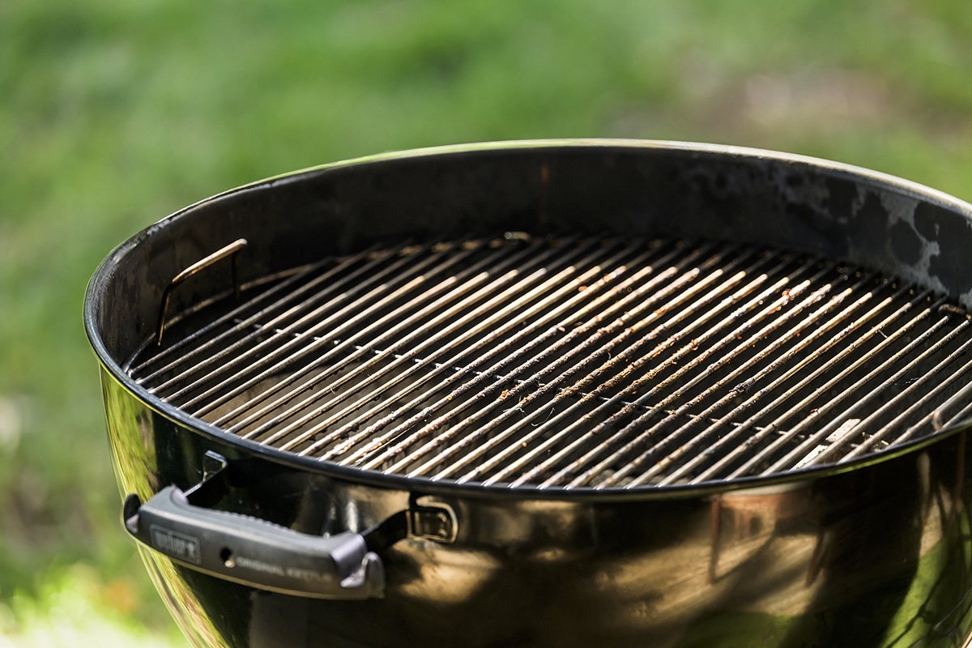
Question: Please identify which of pixel x=833, y=505 and pixel x=489, y=313 is nearest the camera. Tell me briefly.
Answer: Pixel x=833, y=505 is nearer.

Question: Which is nearer to us in this shot, pixel x=528, y=369 or the screw on handle located at x=254, y=550? Tell me briefly.
Answer: The closer one is the screw on handle located at x=254, y=550.

Question: Say how far pixel x=489, y=313 is from the screw on handle located at x=254, y=550. [m] Tell me briefly.
Answer: Straight line: 0.44 m.

Question: Distance, pixel x=752, y=506 to pixel x=833, y=505 (m)? Tell me briefly.
Answer: My estimate is 0.05 m.

Question: depth from camera for pixel x=752, y=506
[m] Tell me briefly.
Answer: 0.90 m from the camera.

